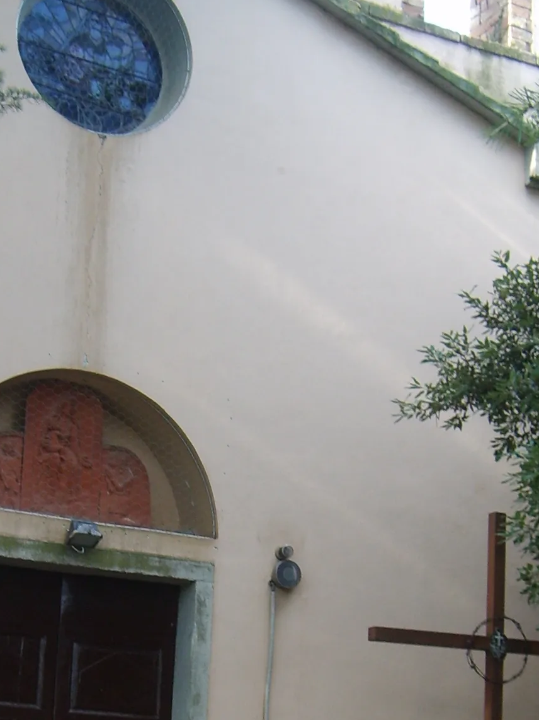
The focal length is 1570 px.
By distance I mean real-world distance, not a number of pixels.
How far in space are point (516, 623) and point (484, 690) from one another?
0.47 metres

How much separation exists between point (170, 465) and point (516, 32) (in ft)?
14.4

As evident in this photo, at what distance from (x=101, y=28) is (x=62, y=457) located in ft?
7.80

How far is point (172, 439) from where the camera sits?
26.6 feet

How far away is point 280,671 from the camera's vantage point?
8029 millimetres

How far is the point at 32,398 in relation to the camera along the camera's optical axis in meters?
7.87

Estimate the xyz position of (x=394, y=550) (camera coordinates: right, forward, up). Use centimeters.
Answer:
(68, 857, -104)

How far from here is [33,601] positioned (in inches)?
306

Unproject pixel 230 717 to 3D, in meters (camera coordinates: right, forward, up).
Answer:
(-0.19, 7.83, -1.80)

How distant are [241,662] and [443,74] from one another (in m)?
3.61

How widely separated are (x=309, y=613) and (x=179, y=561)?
2.62ft

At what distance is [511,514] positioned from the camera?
8.63m

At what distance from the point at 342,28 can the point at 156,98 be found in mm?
1211

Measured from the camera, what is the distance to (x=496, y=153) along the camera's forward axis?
31.4ft

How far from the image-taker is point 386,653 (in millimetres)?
8386

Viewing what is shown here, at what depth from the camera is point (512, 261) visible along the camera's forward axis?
9.38 metres

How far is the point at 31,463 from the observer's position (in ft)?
25.6

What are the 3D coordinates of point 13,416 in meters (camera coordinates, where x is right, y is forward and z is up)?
(-1.29, 7.87, -0.28)
